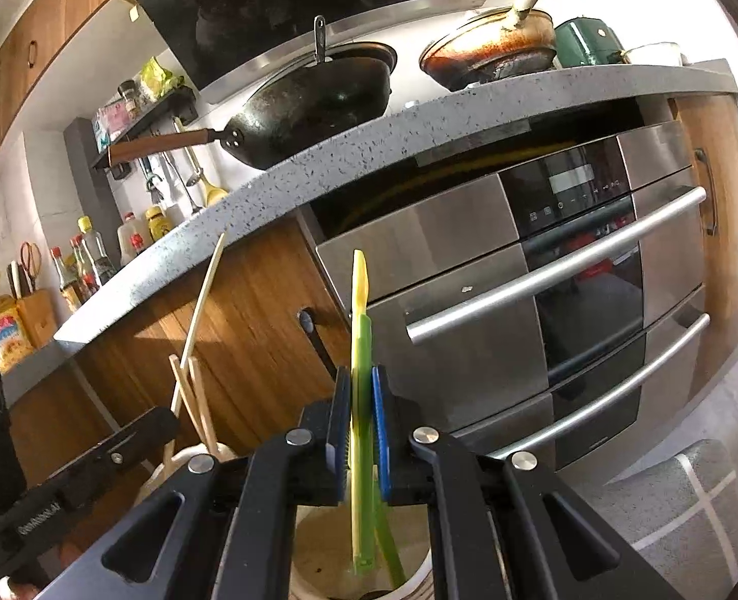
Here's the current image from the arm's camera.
Operator: Where along the depth axis is pixel (x=501, y=357), counting from the camera, in centimeters? Just the number.
Robot: 34.1
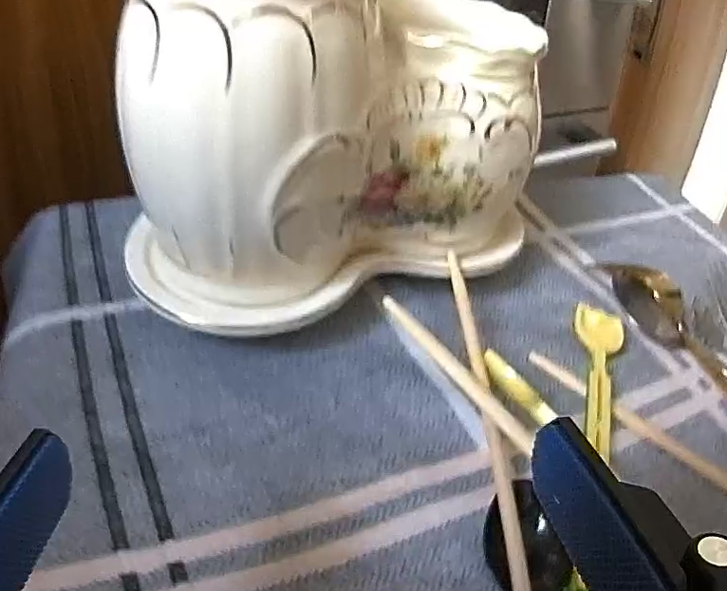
Operator: Where along the depth axis is pixel (x=477, y=146), counting from the camera, in centimeters? Just the number.
Robot: 20.8
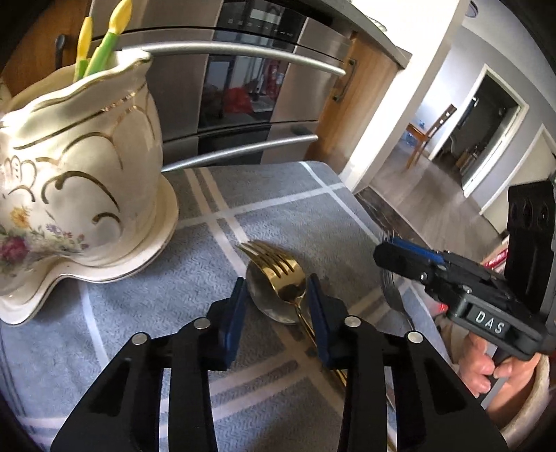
Operator: Where along the depth axis is pixel (x=356, y=187), counting from the camera, in centimeters? Just the number.
Robot: 107.6
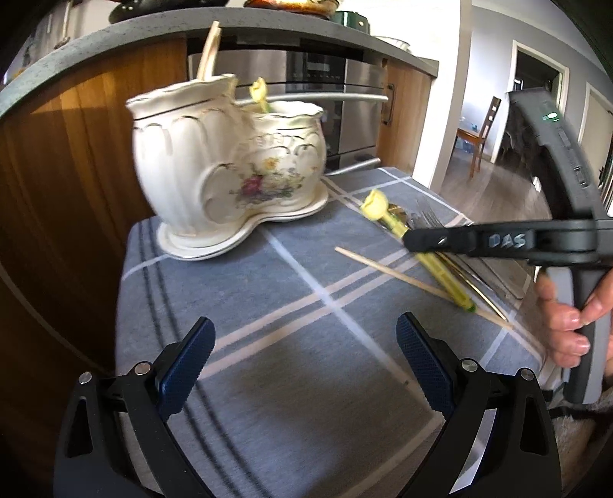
Operator: Where along the depth axis is pixel (x=135, y=332), counting from the camera, in centimeters? Just the number.
Robot: 14.3
